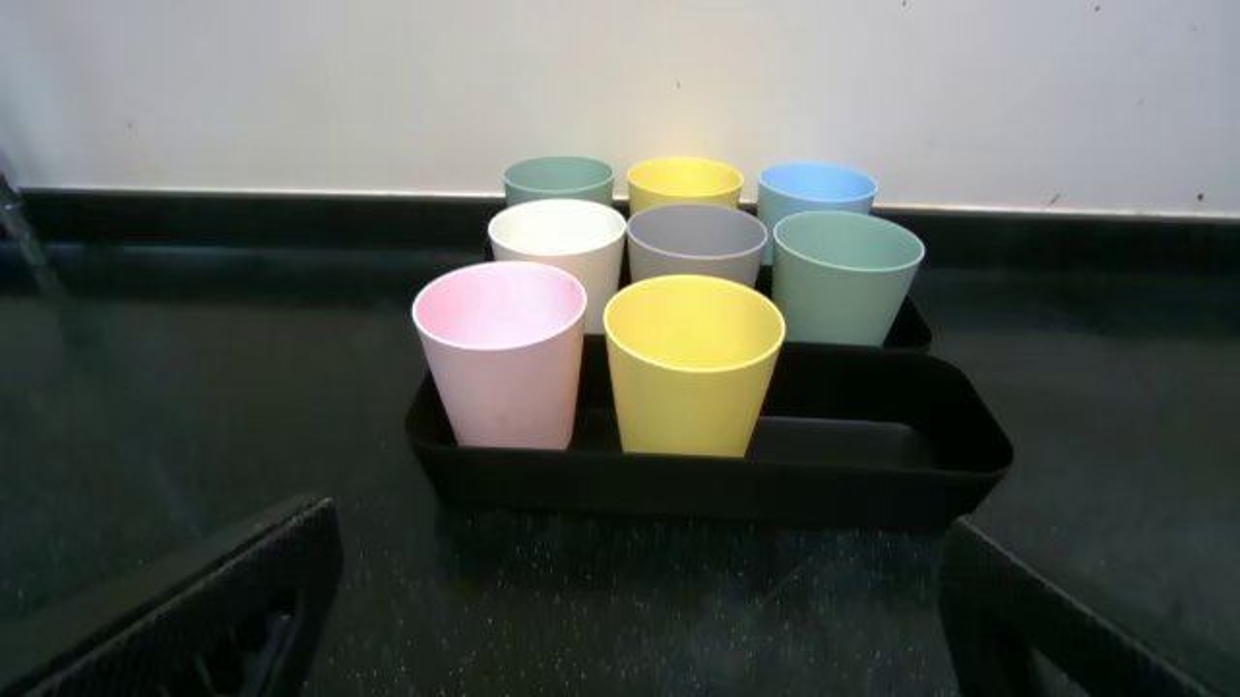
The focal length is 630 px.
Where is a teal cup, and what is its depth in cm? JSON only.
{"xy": [837, 310], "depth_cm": 35.5}
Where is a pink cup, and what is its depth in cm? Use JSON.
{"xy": [496, 310], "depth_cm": 33.9}
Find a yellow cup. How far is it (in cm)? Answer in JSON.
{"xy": [694, 328], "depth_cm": 32.5}
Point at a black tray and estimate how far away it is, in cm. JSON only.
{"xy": [880, 448], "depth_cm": 33.7}
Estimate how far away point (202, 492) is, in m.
0.311
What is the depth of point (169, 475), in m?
0.322
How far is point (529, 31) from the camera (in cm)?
50.4
